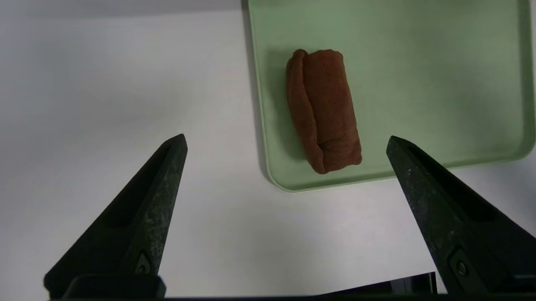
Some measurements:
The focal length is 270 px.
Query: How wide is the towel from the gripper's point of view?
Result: Around 6.7 centimeters, I'd say.
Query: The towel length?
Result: Around 12.6 centimeters, longest side.
